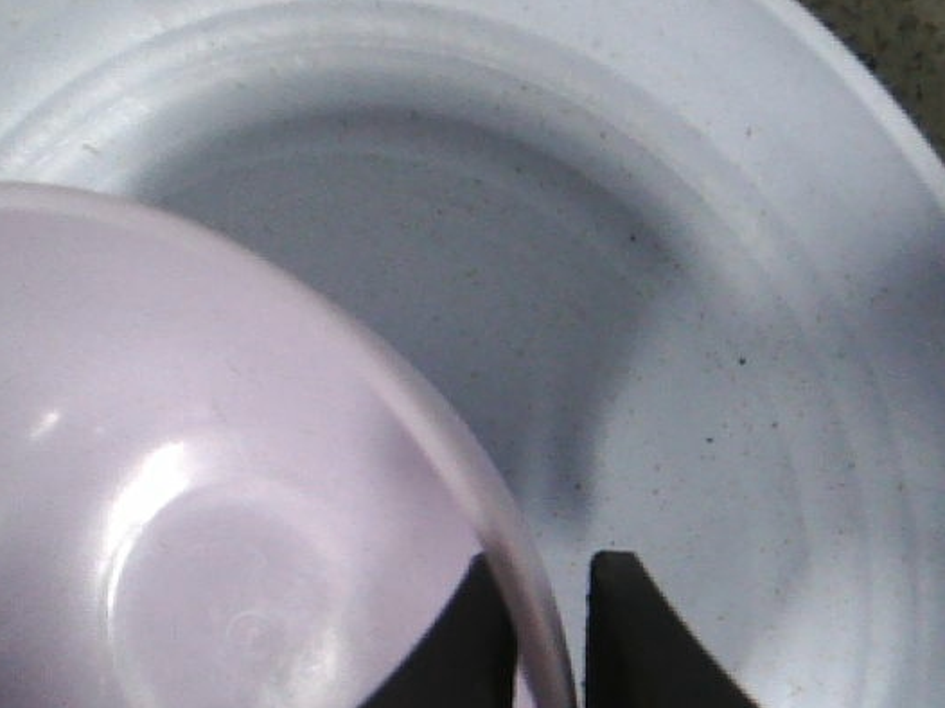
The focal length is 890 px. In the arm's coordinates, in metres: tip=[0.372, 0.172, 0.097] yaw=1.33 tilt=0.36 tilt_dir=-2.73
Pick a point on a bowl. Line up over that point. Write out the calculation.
Bowl: pixel (239, 505)
Spot straight below the gripper: (559, 616)
Offset right in the picture: about -0.059 m
Offset up in the picture: about 0.008 m
Picture right, in the arm's axes = (cos(yaw), sin(yaw)) = (cos(1.33), sin(1.33)) = (0.238, 0.971)
Picture up, in the arm's axes = (-sin(yaw), cos(yaw)) = (-0.971, 0.238)
Move = offset right * picture right + offset up * picture up = -0.059 * (0.238, 0.971) + 0.008 * (-0.971, 0.238) = (-0.022, -0.055) m
Target = tip + move = (0.372, 0.172) + (-0.022, -0.055) = (0.350, 0.117) m
Length of the move = sqrt((-0.022)^2 + (-0.055)^2) = 0.059 m
Lined up to begin with (within 0.02 m)? 0.059 >= 0.02, so no
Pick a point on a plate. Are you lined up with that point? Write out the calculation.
Plate: pixel (687, 270)
Spot straight below the gripper: (559, 616)
Offset right in the picture: about 0.014 m
Offset up in the picture: about 0.049 m
Picture right, in the arm's axes = (cos(yaw), sin(yaw)) = (cos(1.33), sin(1.33)) = (0.238, 0.971)
Picture up, in the arm's axes = (-sin(yaw), cos(yaw)) = (-0.971, 0.238)
Move = offset right * picture right + offset up * picture up = 0.014 * (0.238, 0.971) + 0.049 * (-0.971, 0.238) = (-0.044, 0.025) m
Target = tip + move = (0.372, 0.172) + (-0.044, 0.025) = (0.328, 0.197) m
Length of the move = sqrt((-0.044)^2 + 0.025^2) = 0.051 m
Lined up (within 0.02 m)? 0.051 >= 0.02, so no
